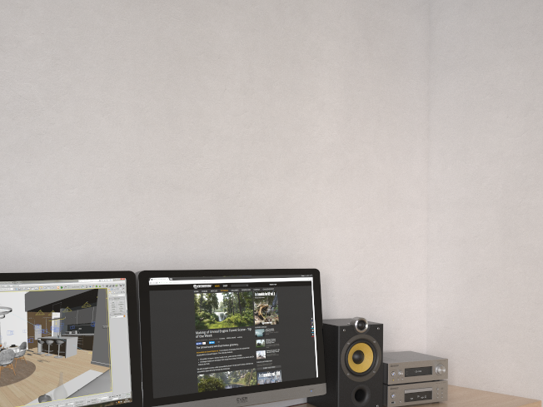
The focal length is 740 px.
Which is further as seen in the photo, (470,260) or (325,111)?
(470,260)

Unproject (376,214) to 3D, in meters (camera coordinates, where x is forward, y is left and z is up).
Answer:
(3.16, -0.45, -0.05)

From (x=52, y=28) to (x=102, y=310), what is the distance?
0.85 metres

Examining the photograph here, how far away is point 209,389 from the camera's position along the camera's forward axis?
2.39 metres

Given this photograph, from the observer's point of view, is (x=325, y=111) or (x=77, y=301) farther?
(x=325, y=111)

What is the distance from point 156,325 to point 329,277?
2.89ft

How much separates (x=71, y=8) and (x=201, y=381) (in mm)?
1219

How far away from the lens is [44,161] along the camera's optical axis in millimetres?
2245

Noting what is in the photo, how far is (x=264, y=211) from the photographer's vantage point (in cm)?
277

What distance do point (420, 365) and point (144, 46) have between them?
5.05ft

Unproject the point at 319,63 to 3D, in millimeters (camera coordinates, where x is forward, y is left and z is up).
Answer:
(2974, -193, 555)

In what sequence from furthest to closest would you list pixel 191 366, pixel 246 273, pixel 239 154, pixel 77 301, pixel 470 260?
pixel 470 260, pixel 239 154, pixel 246 273, pixel 191 366, pixel 77 301

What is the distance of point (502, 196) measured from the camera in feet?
10.1

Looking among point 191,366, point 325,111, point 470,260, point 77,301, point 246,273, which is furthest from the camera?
point 470,260

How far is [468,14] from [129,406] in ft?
7.24

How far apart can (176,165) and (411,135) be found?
4.12 ft

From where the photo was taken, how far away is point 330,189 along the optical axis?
118 inches

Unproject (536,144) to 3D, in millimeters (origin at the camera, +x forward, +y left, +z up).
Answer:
(2965, -1083, 243)

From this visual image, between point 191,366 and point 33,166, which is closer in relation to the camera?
point 33,166

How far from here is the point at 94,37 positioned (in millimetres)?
2365

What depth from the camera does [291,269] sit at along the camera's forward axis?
8.68ft

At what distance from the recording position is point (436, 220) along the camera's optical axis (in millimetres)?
3338

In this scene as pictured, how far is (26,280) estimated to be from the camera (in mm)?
2059
